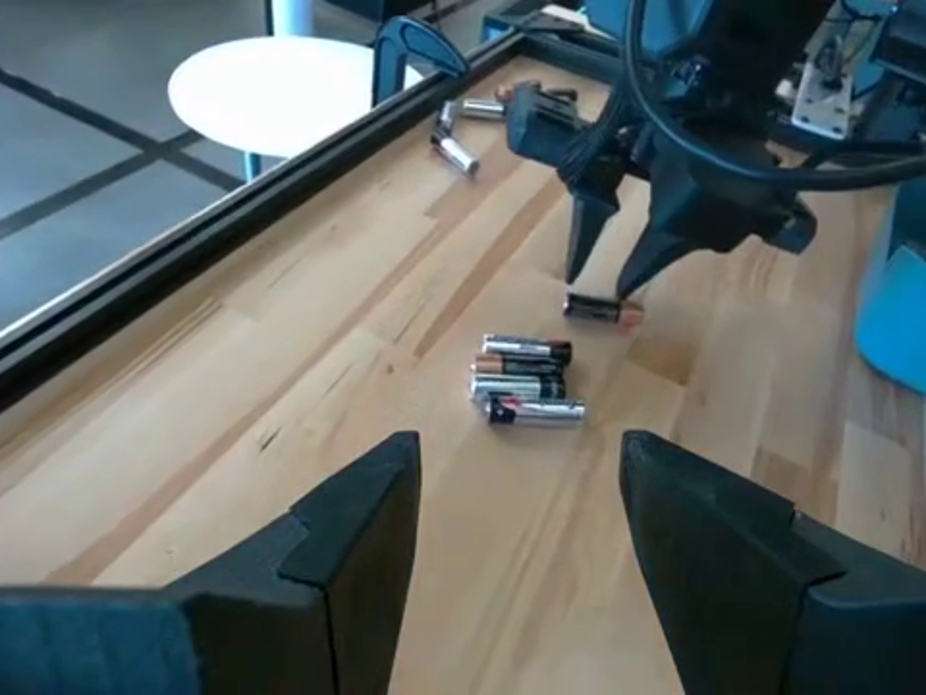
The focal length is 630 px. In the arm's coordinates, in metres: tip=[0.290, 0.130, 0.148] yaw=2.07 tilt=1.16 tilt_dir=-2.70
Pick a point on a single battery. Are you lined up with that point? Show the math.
Single battery: pixel (602, 305)
Going straight down, the gripper lands: below the picture
Gap right in the picture: about 0.086 m
Gap up in the picture: about 0.227 m
Picture right, in the arm's axes = (cos(yaw), sin(yaw)) = (cos(2.07), sin(2.07)) = (-0.479, 0.878)
Picture up, in the arm's axes = (-sin(yaw), cos(yaw)) = (-0.878, -0.479)
Move = gap right * picture right + gap up * picture up = 0.086 * (-0.479, 0.878) + 0.227 * (-0.878, -0.479) = (-0.240, -0.033) m
Goal = tip + move = (0.290, 0.130) + (-0.240, -0.033) = (0.050, 0.097) m
Distance to move = sqrt((-0.240)^2 + (-0.033)^2) = 0.242 m
Lined up (within 0.02 m)? 0.242 >= 0.02, so no
